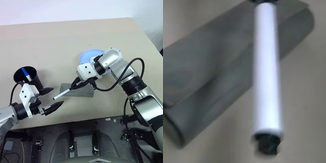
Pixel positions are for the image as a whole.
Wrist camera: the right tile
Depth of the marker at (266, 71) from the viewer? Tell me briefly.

Looks like 4.6 in.

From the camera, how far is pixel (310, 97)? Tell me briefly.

Roughly 7.6 in.

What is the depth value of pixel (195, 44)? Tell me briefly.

Somewhere near 6.6 in.

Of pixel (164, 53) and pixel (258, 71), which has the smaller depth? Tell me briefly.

The nearer one is pixel (258, 71).

